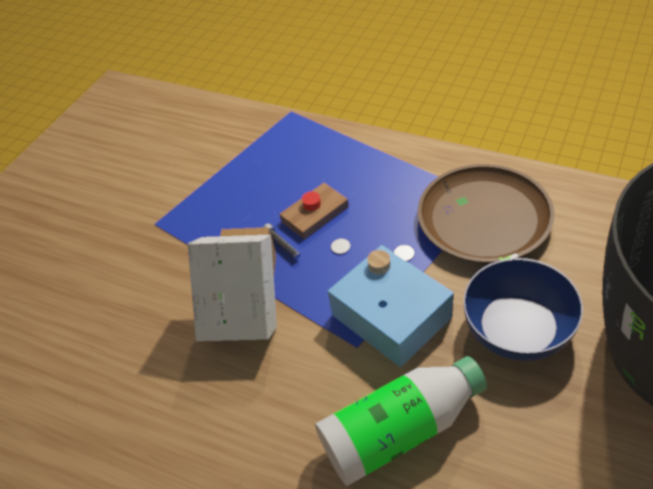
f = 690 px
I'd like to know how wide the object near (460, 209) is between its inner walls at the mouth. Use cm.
12.4 cm
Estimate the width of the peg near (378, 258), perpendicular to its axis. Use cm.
2.0 cm
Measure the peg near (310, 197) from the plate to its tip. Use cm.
1.0 cm
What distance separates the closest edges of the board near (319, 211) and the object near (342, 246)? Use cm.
2.5 cm
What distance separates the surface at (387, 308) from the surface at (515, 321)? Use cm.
11.4 cm
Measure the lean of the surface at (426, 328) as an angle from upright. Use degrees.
0°
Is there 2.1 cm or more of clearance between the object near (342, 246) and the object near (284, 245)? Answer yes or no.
Yes
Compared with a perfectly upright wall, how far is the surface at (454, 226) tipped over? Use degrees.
90°
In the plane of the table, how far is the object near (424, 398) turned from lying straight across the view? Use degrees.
28°
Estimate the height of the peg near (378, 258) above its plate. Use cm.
1.0 cm
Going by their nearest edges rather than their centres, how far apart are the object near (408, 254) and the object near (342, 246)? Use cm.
4.4 cm
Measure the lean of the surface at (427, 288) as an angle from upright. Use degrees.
90°
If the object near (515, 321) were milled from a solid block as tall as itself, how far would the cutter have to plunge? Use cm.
3.1 cm
